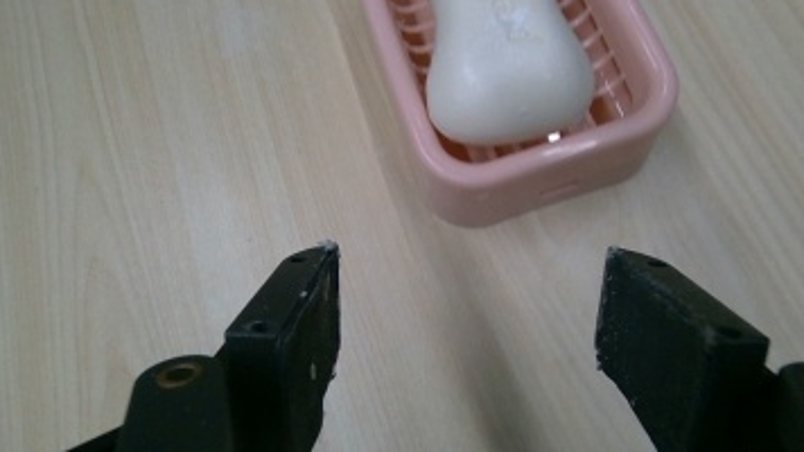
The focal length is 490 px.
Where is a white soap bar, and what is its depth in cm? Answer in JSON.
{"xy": [511, 82], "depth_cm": 13.7}
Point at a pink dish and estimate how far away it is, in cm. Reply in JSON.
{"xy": [491, 181], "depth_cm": 14.5}
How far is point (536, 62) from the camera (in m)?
0.136
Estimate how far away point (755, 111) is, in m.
0.175
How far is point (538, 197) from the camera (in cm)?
16.3
